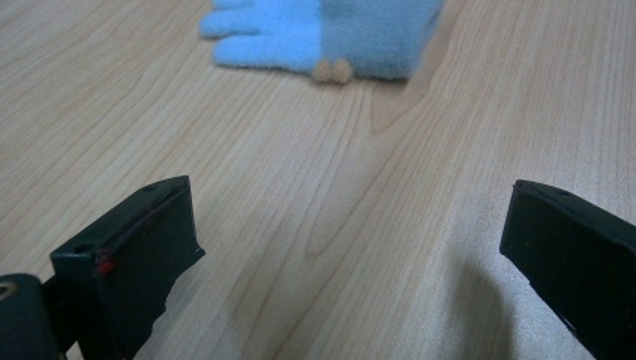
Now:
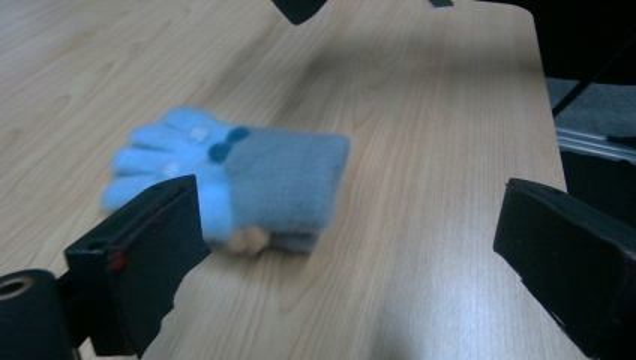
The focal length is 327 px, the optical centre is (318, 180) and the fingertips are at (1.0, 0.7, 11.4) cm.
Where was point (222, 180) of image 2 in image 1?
[316, 17]
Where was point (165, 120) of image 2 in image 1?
out of view
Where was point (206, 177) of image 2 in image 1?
[300, 16]
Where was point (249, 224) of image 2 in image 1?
[337, 58]
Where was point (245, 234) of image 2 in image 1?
[331, 67]
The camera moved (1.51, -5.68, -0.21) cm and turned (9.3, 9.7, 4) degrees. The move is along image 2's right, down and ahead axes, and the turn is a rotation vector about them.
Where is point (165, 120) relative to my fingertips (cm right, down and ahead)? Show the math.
In image 1: out of view, so can't triangulate
Estimated depth ~ 20.2 cm
Right of the camera = (x - centre x) * depth / focal length = (165 - 318) * 20.2 / 327 = -9.5 cm
Down from the camera = (y - centre y) * depth / focal length = (120 - 180) * 20.2 / 327 = -3.7 cm
From the fingertips = (right, down, depth) - fingertips = (-9.5, -3.7, 20.2) - (1.0, 0.7, 11.4) = (-10.5, -4.4, 8.8) cm
Between the fingers? no
